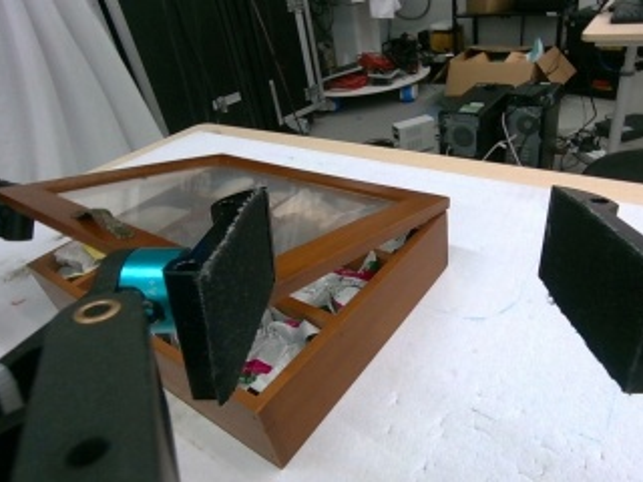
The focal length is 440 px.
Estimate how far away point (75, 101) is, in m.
1.580
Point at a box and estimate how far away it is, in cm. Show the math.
Pixel: (485, 65)
Opposite edges: (448, 73), (566, 59)
Span in the image = √((566 − 448)² + (73 − 59)²) = 119 px
Physical span ≈ 67.3 cm
Depth = focal length × physical span ÷ span in the image = 440 × 67.3 ÷ 119 = 248.8 cm
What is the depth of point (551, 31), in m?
2.800
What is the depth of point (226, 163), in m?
0.450
